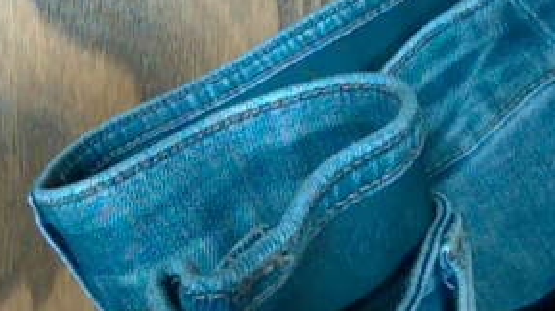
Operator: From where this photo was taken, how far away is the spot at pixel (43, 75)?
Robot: 0.176 m
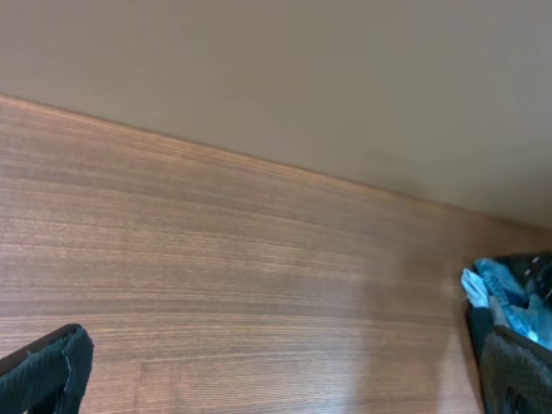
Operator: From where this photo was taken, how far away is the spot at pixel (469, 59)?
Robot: 0.443 m
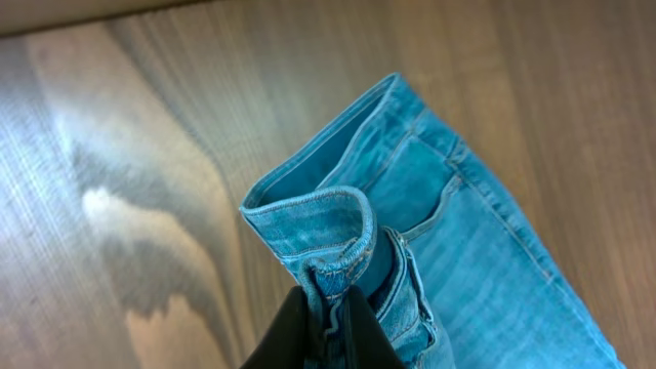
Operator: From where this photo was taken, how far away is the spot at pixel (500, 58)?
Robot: 0.308 m
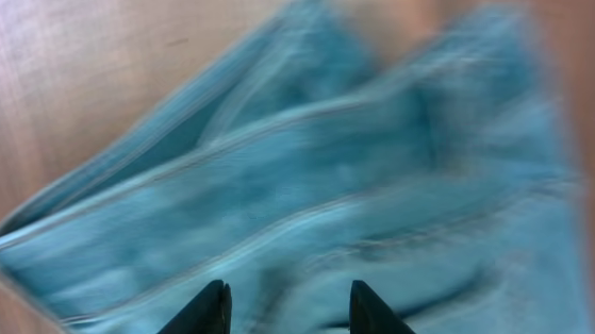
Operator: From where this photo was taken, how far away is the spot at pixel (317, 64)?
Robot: 0.157 m
